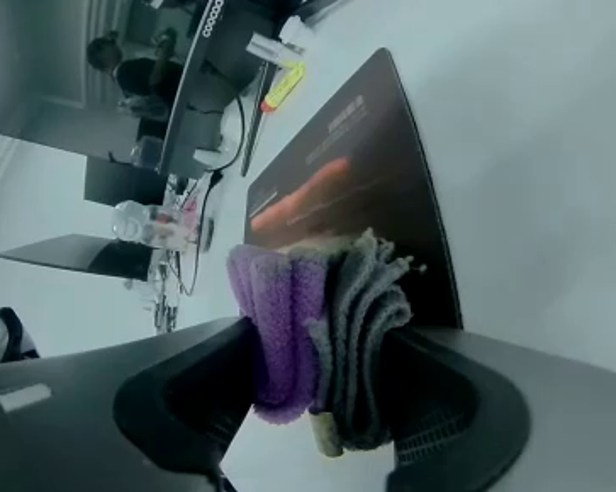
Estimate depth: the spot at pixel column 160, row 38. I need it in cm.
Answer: 19.0 cm
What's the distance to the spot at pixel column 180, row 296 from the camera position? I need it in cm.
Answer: 74.0 cm
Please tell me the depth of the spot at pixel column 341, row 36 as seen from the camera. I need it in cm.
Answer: 17.5 cm
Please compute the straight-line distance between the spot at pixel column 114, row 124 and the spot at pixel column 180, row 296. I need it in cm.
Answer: 55.8 cm
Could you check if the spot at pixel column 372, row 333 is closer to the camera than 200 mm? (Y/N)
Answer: Y
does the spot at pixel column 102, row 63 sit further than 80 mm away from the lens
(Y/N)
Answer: Y
